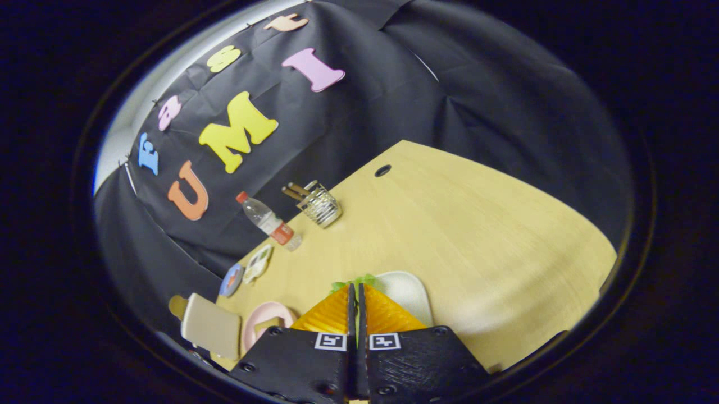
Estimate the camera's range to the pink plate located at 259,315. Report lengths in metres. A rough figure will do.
The depth is 0.28 metres.
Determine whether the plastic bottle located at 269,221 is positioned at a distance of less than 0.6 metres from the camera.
yes
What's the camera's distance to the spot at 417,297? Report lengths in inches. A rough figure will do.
That's 7 inches.
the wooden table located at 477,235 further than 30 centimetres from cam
no
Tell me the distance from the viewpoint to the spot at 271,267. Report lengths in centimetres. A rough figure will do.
The spot at 271,267 sits about 48 centimetres away.
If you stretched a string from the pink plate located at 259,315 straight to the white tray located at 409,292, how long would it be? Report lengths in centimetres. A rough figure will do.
~35 centimetres
